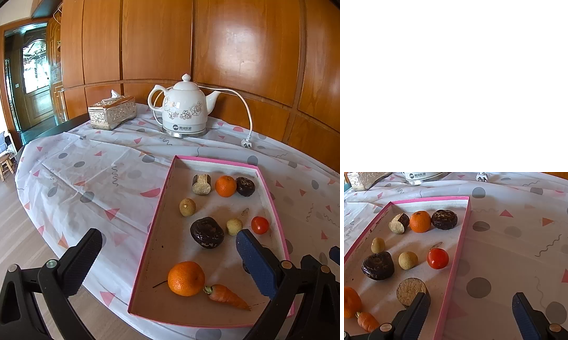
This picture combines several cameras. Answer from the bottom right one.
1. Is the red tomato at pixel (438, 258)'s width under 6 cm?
Yes.
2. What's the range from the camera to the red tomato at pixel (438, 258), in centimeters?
21.2 cm.
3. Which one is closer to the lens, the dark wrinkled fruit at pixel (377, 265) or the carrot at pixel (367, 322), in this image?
The carrot.
